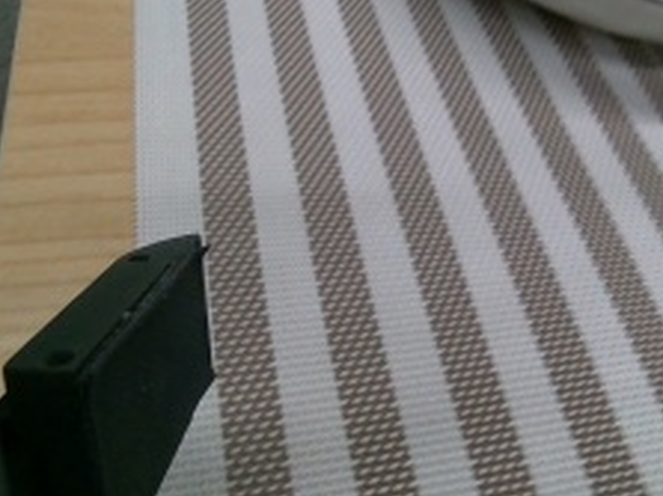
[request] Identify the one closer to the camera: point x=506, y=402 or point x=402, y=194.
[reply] Looks like point x=506, y=402.
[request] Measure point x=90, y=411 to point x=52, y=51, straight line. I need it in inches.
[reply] Close to 5.4 inches.
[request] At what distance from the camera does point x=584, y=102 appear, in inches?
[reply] The depth is 7.3 inches.
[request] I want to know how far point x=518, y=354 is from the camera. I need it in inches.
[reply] 5.4 inches from the camera.
